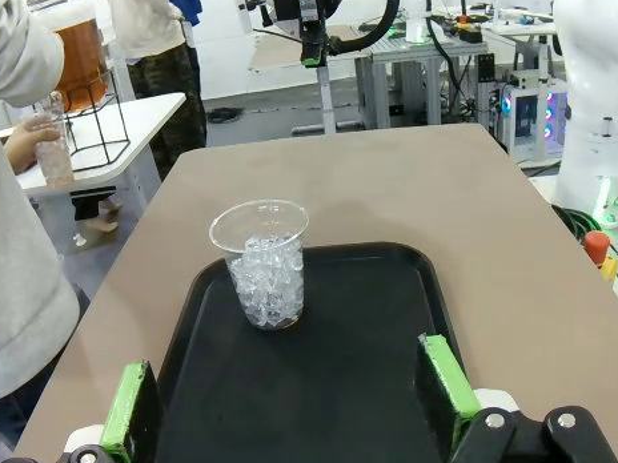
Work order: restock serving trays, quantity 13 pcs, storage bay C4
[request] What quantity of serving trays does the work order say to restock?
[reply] The work order says to restock 13 pcs of serving trays.
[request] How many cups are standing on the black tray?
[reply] Just one cup.
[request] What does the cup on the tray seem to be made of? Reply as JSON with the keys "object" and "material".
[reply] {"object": "cup", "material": "clear plastic"}
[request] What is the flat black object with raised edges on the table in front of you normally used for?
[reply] It's a tray, normally used for carrying food and drinks.
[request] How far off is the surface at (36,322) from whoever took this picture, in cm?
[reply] 52 cm
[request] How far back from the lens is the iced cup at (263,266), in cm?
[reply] 43 cm
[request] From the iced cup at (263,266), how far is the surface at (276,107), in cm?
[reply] 361 cm
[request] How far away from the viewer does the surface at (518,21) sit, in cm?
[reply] 218 cm
